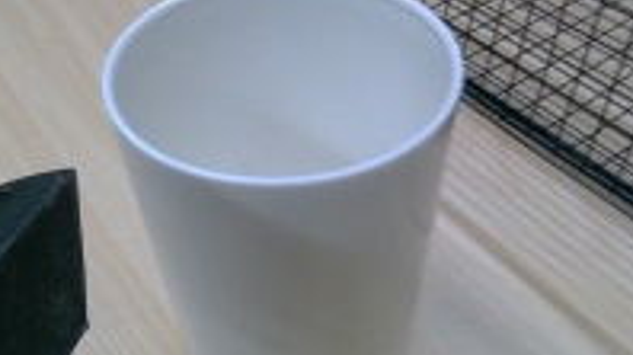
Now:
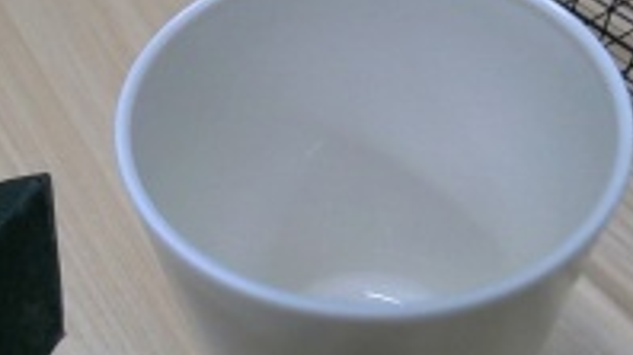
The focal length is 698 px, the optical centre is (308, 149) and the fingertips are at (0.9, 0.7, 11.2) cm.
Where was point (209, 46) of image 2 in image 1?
[168, 38]
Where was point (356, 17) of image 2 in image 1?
[280, 21]
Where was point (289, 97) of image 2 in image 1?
[231, 86]
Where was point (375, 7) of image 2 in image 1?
[294, 13]
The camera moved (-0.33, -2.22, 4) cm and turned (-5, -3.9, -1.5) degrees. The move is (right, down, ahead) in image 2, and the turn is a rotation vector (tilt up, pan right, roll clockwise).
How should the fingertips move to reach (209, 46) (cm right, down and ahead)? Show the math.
Same point in image 1: (168, 38)
Lens distortion: small
Corrected for the turn = (168, 38) rotated by (5, 3.9, 1.5) degrees = (219, -27)
Shift in y = -27 - 46 = -73 px
Pixels from centre = -27 - 149 = -176 px
Depth = (focal length * move down - pixels from centre * move ahead) / shift = (698 * (-2.22) - (-176) * 4) / (-73) = (-1549.56 - (-704)) / (-73) = -845.56 / (-73) = 11.6 cm
Right of the camera = (x - centre x) * depth / focal length = (209 - 308) * 11.6 / 698 = -1.6 cm
Down from the camera = (y - centre y) * depth / focal length = (46 - 149) * 11.6 / 698 = -1.7 cm
Offset = (right, down, depth) - fingertips = (-1.6, -1.7, 11.6) - (0.9, 0.7, 11.2) = (-2.5, -2.4, 0.4) cm
Is that point where the fingertips would close? no
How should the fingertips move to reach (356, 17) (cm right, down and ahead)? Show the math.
Same point in image 1: (280, 21)
Lens distortion: small
Corrected for the turn = (280, 21) rotated by (5, 3.9, 1.5) degrees = (332, -43)
Shift in y = -43 - 17 = -60 px
Pixels from centre = -43 - 149 = -192 px
Depth = (focal length * move down - pixels from centre * move ahead) / shift = (698 * (-2.22) - (-192) * 4) / (-60) = (-1549.56 - (-768)) / (-60) = -781.56 / (-60) = 13.0 cm
Right of the camera = (x - centre x) * depth / focal length = (356 - 308) * 13.0 / 698 = 0.9 cm
Down from the camera = (y - centre y) * depth / focal length = (17 - 149) * 13.0 / 698 = -2.5 cm
Offset = (right, down, depth) - fingertips = (0.9, -2.5, 13.0) - (0.9, 0.7, 11.2) = (0.0, -3.2, 1.8) cm
Is that point where the fingertips would close? no
